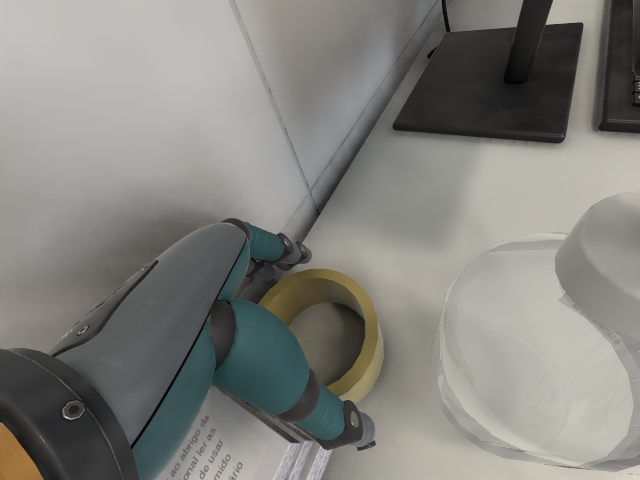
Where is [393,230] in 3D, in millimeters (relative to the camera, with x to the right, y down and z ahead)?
(71, -9, 275)

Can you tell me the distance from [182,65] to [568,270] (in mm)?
196

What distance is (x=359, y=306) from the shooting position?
0.674 ft

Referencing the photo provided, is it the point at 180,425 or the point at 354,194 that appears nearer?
the point at 180,425

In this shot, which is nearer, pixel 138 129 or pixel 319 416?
pixel 319 416

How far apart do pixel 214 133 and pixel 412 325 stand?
0.655 feet

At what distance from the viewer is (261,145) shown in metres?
0.228

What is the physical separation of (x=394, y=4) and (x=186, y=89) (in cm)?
34.1

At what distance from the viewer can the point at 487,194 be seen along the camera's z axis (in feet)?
0.891

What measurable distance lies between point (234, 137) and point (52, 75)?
0.099m

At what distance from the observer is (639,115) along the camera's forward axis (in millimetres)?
262

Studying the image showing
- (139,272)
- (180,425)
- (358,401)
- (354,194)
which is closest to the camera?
(180,425)

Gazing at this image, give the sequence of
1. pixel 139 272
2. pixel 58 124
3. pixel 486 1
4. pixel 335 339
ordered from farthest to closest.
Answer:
pixel 486 1
pixel 335 339
pixel 58 124
pixel 139 272

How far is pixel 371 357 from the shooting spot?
6.76 inches

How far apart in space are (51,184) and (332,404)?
0.512ft

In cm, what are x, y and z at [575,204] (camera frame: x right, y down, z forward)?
(21.8, -3.0, 24.3)

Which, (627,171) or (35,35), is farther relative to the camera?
(627,171)

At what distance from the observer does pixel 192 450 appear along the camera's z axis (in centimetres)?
13.0

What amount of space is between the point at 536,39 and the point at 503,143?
0.352 feet

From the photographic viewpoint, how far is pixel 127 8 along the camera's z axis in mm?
132

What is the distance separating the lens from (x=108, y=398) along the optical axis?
0.198ft

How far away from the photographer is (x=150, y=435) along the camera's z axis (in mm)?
62

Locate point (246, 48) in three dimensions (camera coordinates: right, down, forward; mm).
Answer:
(-50, -130, 193)
